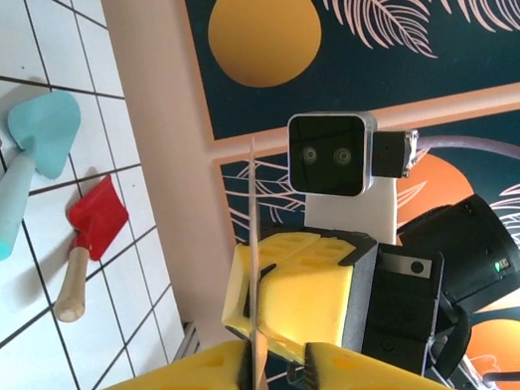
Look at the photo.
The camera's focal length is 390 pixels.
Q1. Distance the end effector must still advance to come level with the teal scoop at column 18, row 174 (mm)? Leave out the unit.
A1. 223

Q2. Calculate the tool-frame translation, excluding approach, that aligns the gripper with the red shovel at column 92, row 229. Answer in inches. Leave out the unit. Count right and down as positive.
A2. -7.8, 5.0

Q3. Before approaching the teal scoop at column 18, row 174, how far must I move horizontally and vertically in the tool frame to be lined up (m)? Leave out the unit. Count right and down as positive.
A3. -0.207, 0.036

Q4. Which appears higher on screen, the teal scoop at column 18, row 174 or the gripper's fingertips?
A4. the teal scoop at column 18, row 174

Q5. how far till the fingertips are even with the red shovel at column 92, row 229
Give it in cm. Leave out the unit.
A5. 30.0

